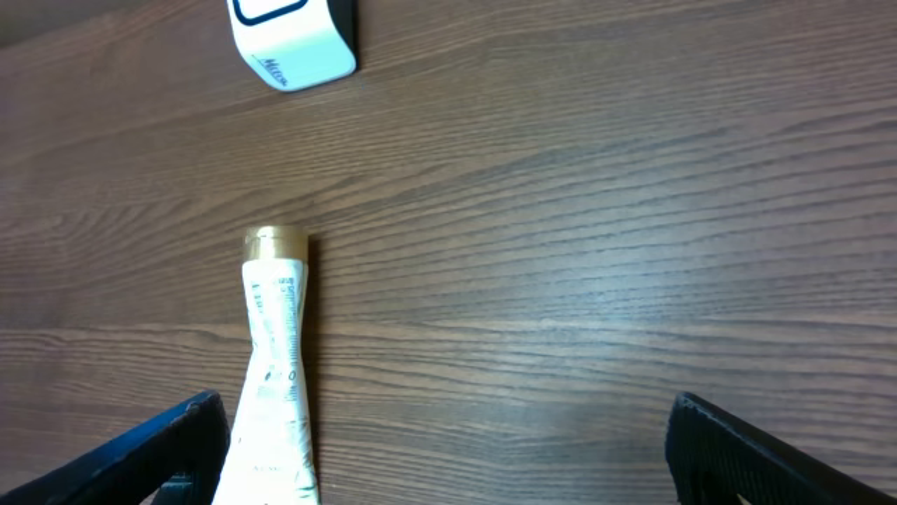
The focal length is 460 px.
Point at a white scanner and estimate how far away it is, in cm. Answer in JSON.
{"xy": [295, 34], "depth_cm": 35.3}
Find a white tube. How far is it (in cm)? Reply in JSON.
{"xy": [269, 463], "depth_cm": 30.9}
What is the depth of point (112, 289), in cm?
44.3
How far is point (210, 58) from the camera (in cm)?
46.4
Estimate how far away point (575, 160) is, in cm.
31.6
